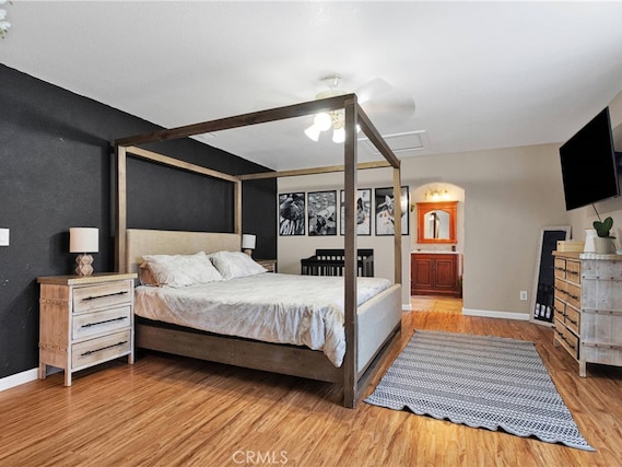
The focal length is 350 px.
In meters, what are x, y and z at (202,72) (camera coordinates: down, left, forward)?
(-1.26, 0.85, 2.71)

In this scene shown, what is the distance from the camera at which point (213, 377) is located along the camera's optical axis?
2.78m

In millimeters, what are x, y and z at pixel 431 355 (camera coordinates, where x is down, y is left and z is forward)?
(1144, -1119, 3312)

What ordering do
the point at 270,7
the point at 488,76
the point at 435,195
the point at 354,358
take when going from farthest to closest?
1. the point at 435,195
2. the point at 488,76
3. the point at 354,358
4. the point at 270,7

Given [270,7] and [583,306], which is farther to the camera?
[583,306]

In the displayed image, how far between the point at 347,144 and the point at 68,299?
231cm

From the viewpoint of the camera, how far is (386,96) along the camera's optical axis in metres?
3.13

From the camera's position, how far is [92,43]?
2273 millimetres

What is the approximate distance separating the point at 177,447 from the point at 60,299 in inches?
60.4

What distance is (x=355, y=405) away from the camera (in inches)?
90.7

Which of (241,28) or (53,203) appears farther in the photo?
(53,203)

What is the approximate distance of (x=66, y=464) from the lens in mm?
1658

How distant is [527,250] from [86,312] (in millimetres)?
5320

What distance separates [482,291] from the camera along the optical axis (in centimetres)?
522

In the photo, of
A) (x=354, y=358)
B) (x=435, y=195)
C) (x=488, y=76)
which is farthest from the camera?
(x=435, y=195)

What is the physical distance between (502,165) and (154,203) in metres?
4.69

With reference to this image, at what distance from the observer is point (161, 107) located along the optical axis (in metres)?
3.43

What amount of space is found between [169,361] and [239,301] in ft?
3.44

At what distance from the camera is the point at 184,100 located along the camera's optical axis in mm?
3250

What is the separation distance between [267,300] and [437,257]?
5.23 metres

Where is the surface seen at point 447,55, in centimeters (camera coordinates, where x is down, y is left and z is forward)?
(-126, -96, 250)

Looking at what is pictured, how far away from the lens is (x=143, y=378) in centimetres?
272
